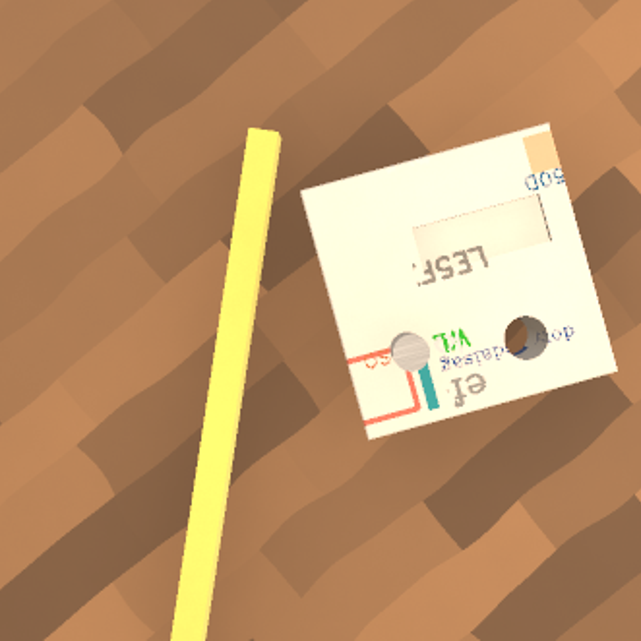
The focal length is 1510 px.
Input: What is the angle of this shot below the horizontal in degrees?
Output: Approximately 88°.
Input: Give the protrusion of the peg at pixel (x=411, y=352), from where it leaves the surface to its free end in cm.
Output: Approximately 4 cm.
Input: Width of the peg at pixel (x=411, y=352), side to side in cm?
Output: Approximately 1 cm.
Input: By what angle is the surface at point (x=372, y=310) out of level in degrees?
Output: Approximately 0°.
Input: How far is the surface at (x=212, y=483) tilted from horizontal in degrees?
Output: Approximately 1°.
